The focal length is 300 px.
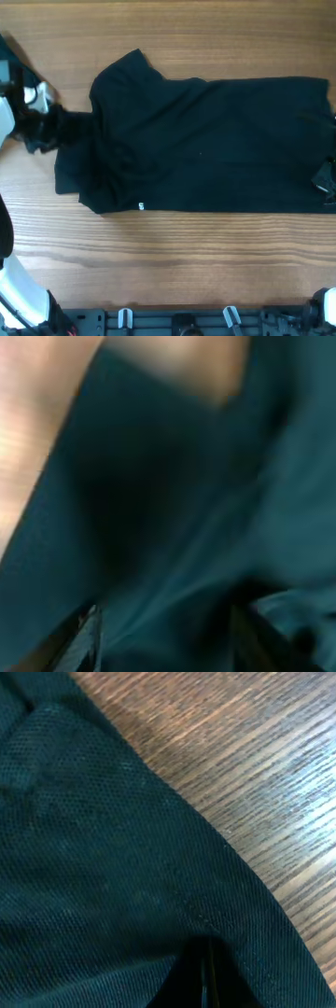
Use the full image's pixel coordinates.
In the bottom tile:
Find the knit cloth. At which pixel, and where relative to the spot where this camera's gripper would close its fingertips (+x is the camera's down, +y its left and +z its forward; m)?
[75, 859], offset (-0.029, 0.036, -0.009)

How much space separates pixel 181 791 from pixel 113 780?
0.058ft

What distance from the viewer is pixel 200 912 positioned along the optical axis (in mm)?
91

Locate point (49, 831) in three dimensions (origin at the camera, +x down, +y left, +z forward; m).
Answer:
(-0.002, 0.030, 0.082)

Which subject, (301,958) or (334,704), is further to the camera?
(301,958)

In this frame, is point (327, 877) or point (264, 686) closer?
point (264, 686)

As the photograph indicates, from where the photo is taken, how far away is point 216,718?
75mm

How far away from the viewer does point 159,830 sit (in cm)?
8.3

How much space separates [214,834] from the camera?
0.279 ft

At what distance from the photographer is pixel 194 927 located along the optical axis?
0.093 meters

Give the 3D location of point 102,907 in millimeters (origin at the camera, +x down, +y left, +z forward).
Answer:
(20, 19, 91)

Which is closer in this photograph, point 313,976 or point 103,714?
point 103,714

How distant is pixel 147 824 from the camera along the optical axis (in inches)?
3.25

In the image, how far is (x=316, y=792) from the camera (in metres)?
0.084

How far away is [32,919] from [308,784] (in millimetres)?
88

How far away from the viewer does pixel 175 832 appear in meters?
0.084

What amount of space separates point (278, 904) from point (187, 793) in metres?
0.047

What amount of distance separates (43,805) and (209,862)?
46 mm
